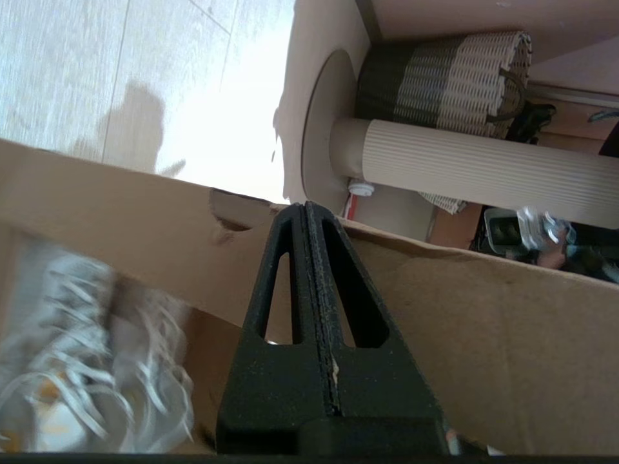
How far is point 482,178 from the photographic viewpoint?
102.2 cm

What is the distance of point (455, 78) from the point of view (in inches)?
44.33

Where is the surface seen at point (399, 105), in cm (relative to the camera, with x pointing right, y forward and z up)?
(24.5, 119.4, 35.0)

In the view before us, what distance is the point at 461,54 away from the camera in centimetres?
112.6

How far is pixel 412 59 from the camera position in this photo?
118.7 centimetres

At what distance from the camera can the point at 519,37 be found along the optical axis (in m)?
1.091

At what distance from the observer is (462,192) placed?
3.455 feet

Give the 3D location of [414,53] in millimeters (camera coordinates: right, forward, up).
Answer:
(285, 1194, 494)

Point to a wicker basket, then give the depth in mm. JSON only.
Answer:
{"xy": [443, 78], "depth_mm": 1139}

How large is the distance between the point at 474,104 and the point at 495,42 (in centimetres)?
15.7

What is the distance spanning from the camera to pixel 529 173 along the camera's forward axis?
993 mm

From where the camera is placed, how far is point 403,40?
1259 mm

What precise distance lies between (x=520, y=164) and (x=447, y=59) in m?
0.350

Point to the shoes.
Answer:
(76, 361)

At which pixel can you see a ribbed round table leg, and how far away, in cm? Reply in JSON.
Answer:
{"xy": [501, 170], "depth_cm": 100.9}
